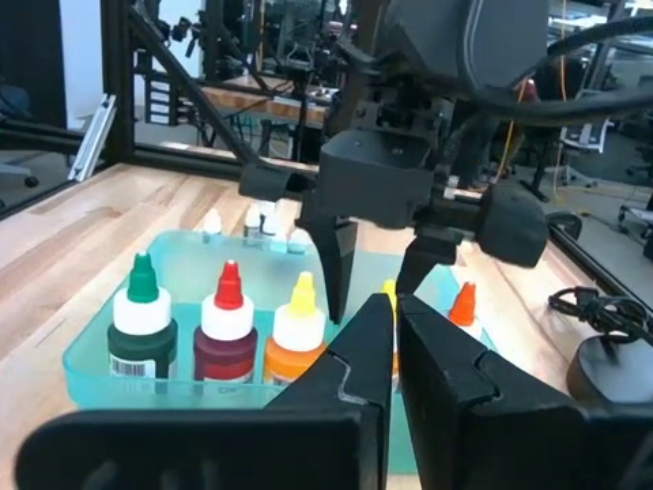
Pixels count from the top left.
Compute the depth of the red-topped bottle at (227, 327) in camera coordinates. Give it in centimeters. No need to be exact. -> 23 cm
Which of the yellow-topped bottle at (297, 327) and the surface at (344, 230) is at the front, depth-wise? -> the yellow-topped bottle at (297, 327)
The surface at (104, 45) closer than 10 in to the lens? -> no
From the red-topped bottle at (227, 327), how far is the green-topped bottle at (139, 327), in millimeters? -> 44 mm
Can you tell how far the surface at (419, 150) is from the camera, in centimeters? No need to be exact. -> 22 cm
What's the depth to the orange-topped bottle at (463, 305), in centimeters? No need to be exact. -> 25 cm
